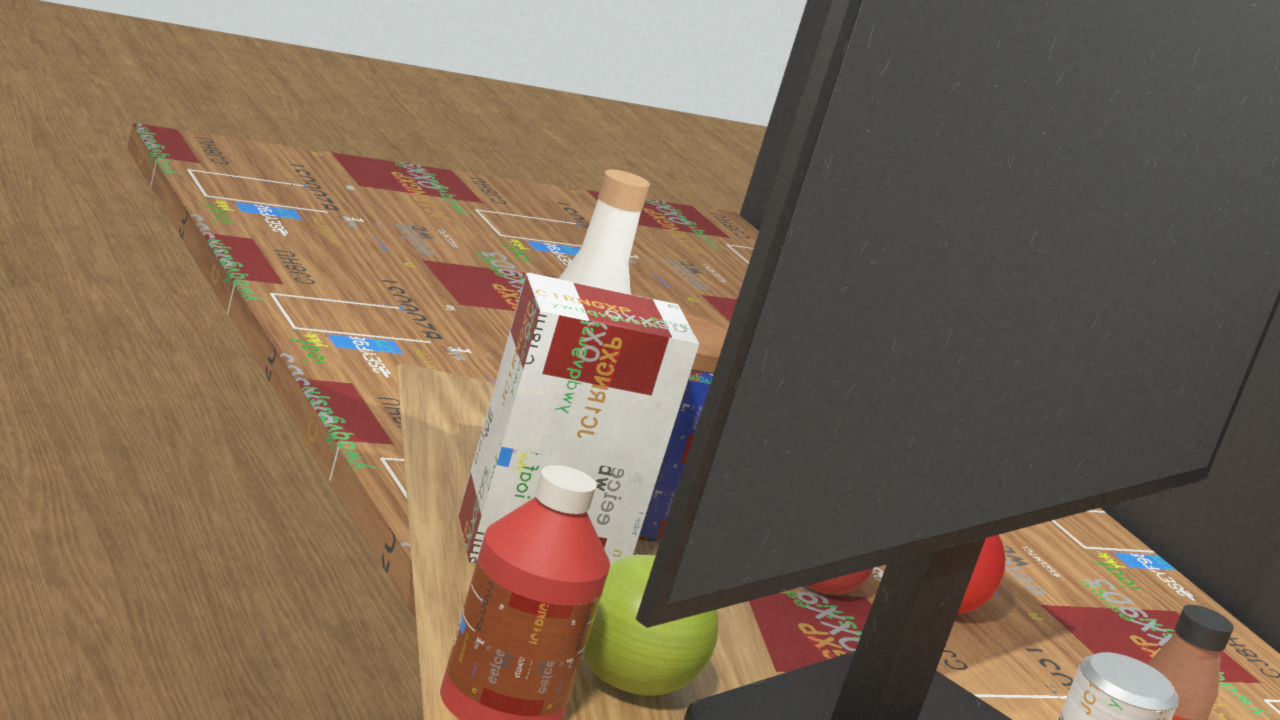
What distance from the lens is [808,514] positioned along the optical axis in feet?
3.31

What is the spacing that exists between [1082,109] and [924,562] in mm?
273

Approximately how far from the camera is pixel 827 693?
1243 mm

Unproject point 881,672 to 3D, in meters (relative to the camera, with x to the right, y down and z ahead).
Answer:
(0.137, 0.177, 1.178)

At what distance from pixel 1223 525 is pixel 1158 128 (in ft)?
1.95

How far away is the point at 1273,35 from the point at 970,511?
314 mm

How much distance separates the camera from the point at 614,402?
1268mm

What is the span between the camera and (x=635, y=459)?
1286 millimetres

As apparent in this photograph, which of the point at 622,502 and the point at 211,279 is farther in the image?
the point at 211,279

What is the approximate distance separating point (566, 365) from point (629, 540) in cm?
12.8

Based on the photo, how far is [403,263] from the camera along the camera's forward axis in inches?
70.44

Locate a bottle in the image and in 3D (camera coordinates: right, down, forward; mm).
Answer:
[1194, 660], at (314, 170, 1179)

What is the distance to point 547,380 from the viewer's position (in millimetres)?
1255

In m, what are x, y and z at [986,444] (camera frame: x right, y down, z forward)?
(0.186, 0.045, 1.115)

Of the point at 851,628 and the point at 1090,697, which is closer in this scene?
the point at 1090,697

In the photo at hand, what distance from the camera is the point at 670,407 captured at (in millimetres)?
1276

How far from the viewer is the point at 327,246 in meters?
1.77
